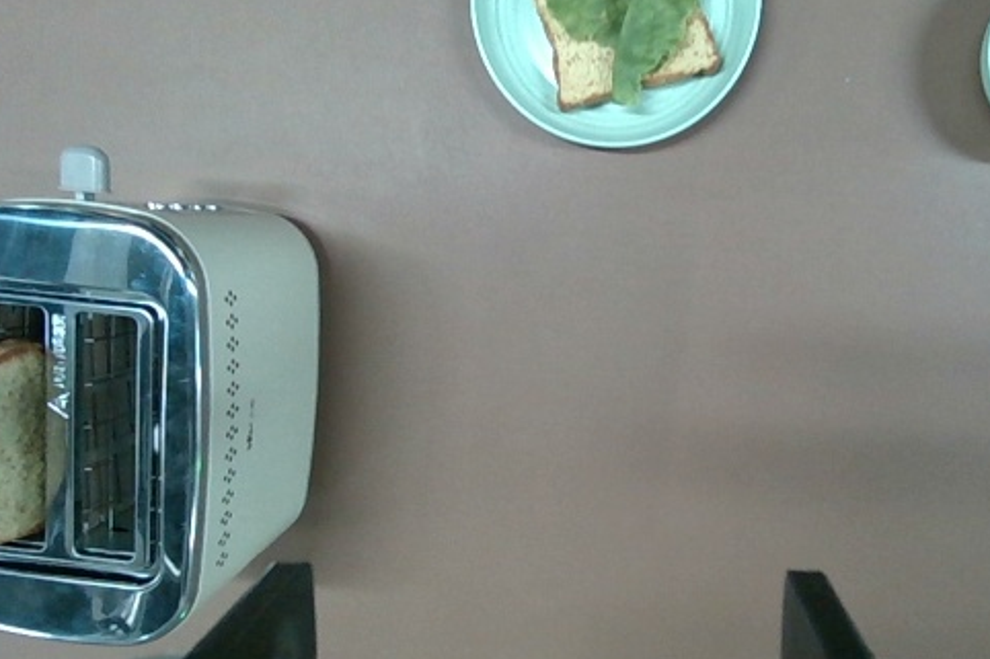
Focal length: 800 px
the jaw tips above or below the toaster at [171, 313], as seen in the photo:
below
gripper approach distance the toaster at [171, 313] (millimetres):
267
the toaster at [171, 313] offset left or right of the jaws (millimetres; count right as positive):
-222
